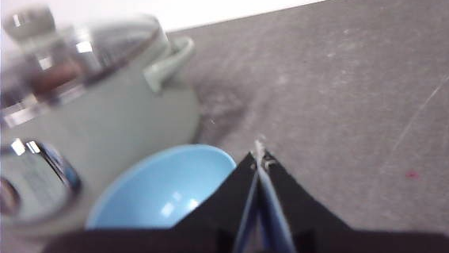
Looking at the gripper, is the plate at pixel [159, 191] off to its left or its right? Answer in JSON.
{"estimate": "left"}
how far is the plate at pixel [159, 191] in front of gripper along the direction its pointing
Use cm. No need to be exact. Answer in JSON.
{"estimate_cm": 15}
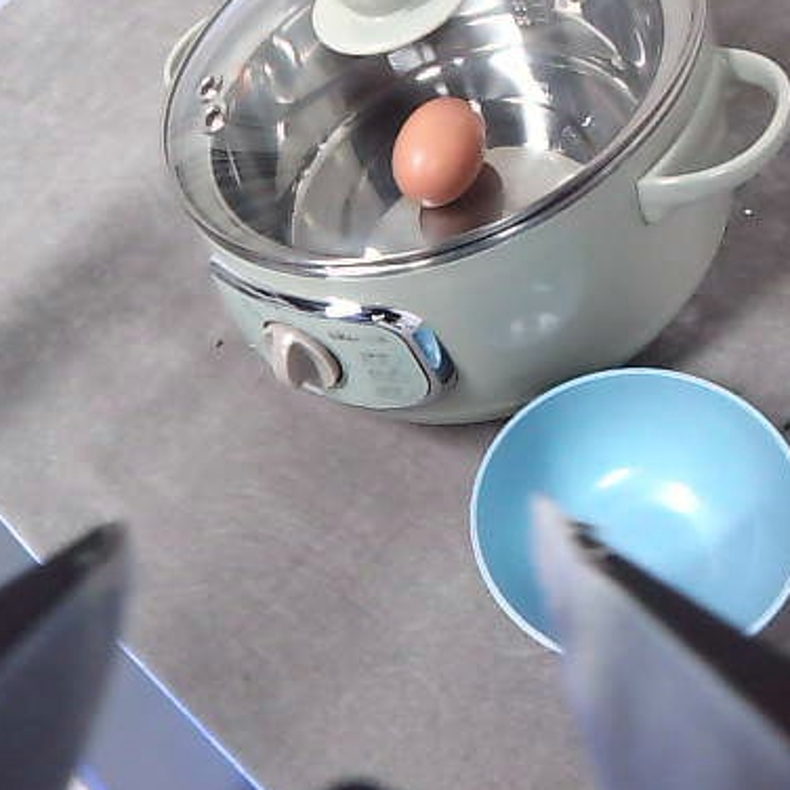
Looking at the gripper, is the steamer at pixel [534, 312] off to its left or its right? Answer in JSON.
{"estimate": "right"}
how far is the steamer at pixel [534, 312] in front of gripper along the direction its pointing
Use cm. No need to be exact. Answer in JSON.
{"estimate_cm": 24}
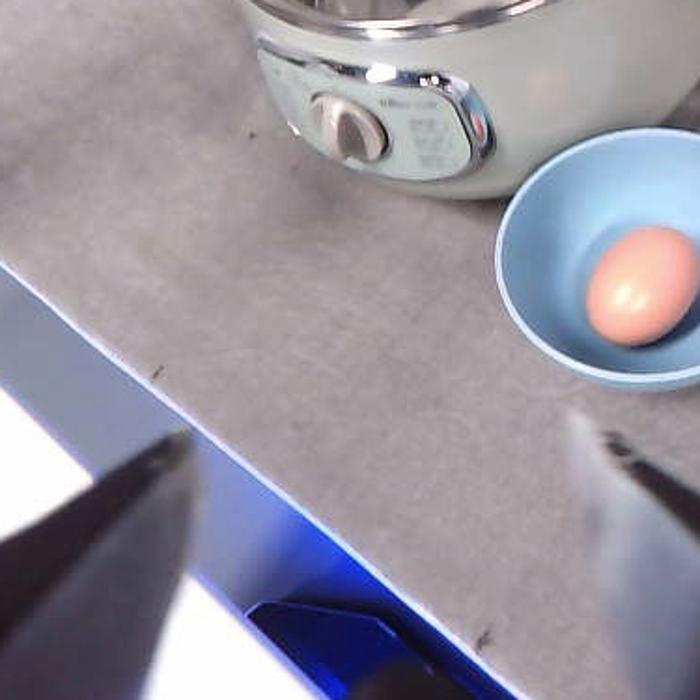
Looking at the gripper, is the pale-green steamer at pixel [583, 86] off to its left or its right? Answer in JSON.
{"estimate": "right"}
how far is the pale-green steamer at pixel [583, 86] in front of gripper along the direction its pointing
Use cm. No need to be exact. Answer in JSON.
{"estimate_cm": 25}
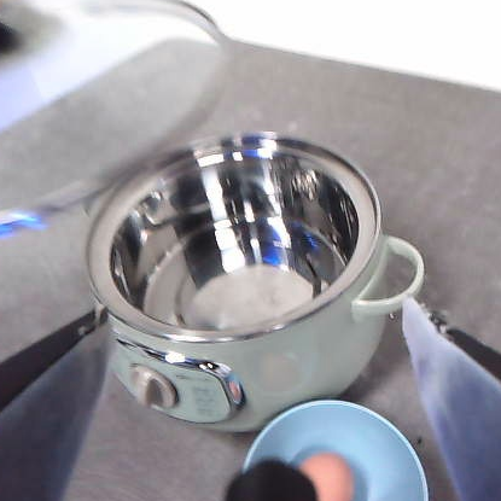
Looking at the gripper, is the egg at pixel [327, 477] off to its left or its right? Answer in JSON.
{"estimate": "right"}
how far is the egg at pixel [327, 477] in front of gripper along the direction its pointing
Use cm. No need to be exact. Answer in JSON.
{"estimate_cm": 17}
